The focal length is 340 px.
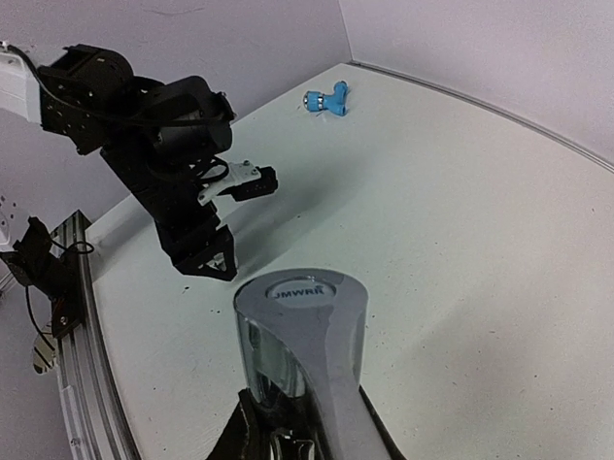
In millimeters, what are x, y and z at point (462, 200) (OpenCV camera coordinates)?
(197, -37, 392)

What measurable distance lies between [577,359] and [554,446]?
87mm

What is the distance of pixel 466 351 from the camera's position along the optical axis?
277 mm

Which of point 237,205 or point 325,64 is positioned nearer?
point 237,205

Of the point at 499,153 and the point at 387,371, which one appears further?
the point at 499,153

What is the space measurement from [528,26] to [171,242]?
572 millimetres

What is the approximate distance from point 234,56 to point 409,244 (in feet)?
1.704

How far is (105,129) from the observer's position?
22.7 cm

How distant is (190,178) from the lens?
29.4 centimetres

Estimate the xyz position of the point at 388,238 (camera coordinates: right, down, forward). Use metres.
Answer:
(0.096, 0.010, 0.387)

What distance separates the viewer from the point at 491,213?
0.367 metres

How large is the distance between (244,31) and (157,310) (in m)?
0.552

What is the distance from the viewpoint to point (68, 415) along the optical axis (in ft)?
1.023

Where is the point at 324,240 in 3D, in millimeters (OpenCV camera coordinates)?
(22, 13, 411)

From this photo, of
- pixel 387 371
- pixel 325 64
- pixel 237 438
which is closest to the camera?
pixel 237 438

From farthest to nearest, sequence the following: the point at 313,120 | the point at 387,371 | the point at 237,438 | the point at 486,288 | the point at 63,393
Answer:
the point at 313,120 > the point at 63,393 > the point at 486,288 > the point at 387,371 > the point at 237,438

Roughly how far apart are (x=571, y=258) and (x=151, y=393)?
506mm

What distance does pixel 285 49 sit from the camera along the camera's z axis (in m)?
0.670

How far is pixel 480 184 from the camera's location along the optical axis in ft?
1.309

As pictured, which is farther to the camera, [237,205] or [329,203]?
[237,205]

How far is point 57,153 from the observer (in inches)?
20.10

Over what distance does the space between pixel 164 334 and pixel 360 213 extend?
0.962 ft

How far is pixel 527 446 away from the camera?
0.202m
